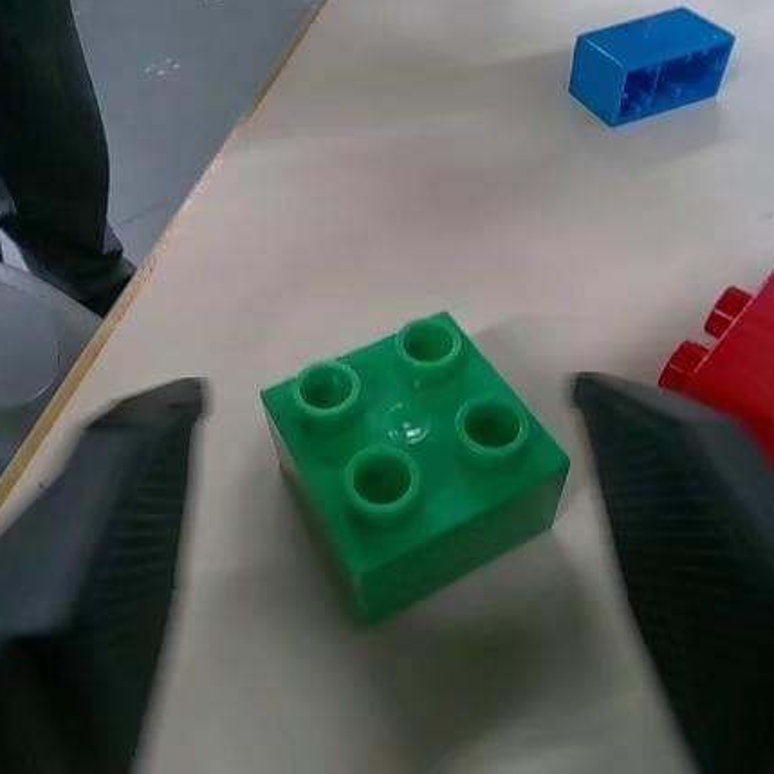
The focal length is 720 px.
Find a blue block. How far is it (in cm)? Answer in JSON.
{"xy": [639, 69], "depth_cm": 16.5}
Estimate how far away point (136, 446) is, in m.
0.082
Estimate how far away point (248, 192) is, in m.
0.164
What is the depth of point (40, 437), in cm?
12.4
